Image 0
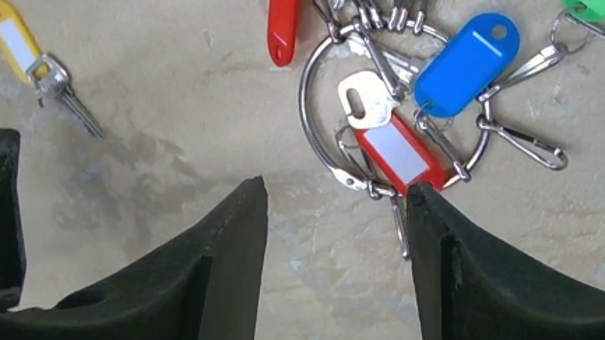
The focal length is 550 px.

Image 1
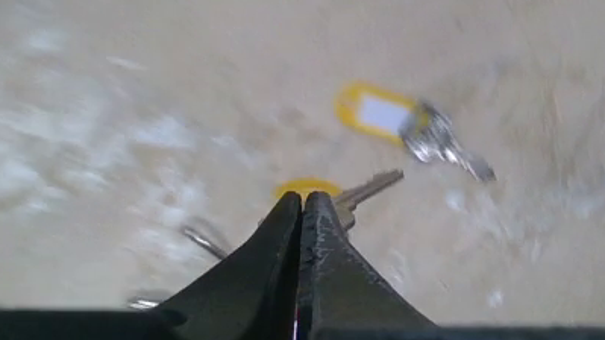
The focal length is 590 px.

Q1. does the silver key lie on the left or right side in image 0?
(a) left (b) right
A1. a

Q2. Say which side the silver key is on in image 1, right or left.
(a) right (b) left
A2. a

